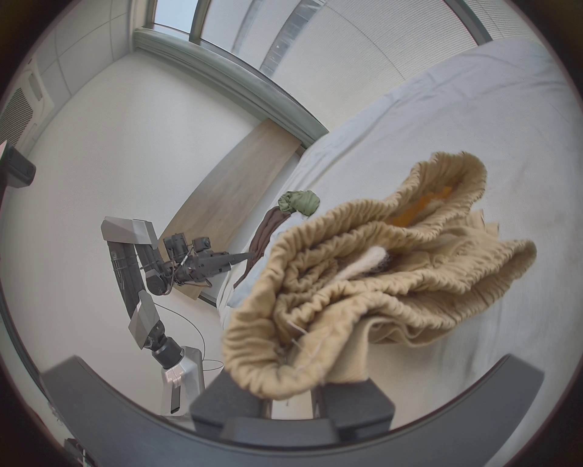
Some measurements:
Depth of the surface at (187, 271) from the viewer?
11.6 inches
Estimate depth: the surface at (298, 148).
52.7 inches
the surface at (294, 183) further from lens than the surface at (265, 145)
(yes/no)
No
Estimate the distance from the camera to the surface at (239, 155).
42.2 inches
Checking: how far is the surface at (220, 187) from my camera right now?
39.0 inches
